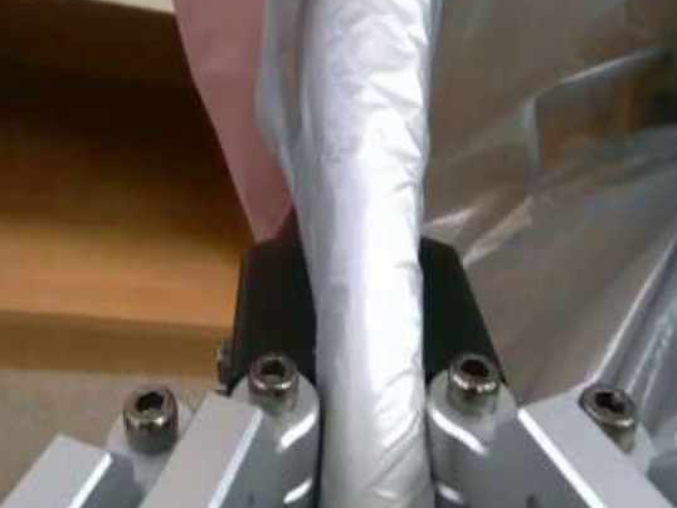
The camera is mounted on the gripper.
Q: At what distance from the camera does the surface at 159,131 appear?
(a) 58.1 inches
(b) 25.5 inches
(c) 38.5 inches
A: b
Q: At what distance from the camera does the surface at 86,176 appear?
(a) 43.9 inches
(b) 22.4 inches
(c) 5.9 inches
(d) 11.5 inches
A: b
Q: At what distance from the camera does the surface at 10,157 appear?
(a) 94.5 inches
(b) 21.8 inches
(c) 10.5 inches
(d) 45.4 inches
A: b
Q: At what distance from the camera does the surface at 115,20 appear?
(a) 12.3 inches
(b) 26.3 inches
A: b
